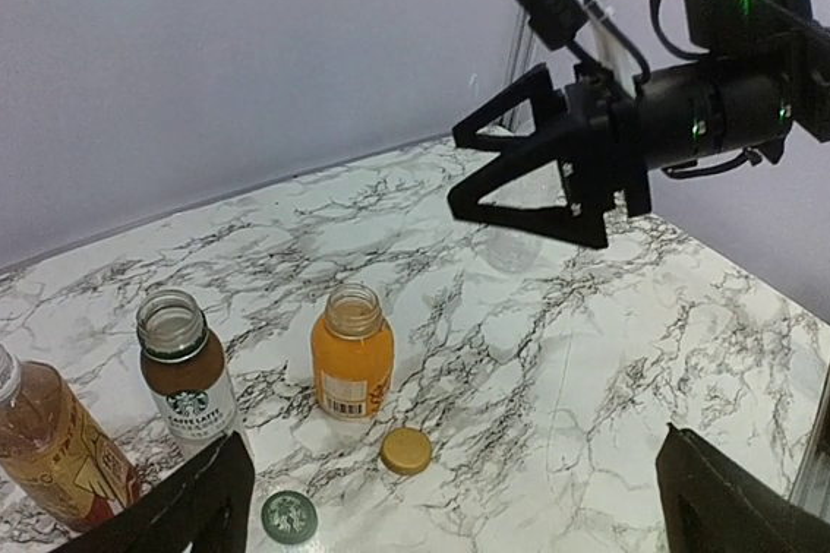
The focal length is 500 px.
If this image were projected onto a thin screen and watched from behind the screen, would the amber tea bottle at 88,487 appear to the right or left of the orange juice bottle at 352,334? right
Which way, left or right, should the robot turn its wrist to bring the dark green cap at 290,520 to the middle of the picture? left
Which way should the dark green cap at 290,520 slide to reach the nearer side edge of the photo, left or right? left
With a horizontal ruler's zero at the left edge of the photo, which has the smaller reading, the amber tea bottle at 88,487 or the orange juice bottle at 352,334? the amber tea bottle
Rejecting the object shown lower in the frame, which of the orange juice bottle at 352,334 or the dark green cap at 290,520 would be chosen? the orange juice bottle
If a ripple spread out evenly in all directions from the camera, which object would it pass first, the amber tea bottle at 88,487 or the orange juice bottle at 352,334? the amber tea bottle
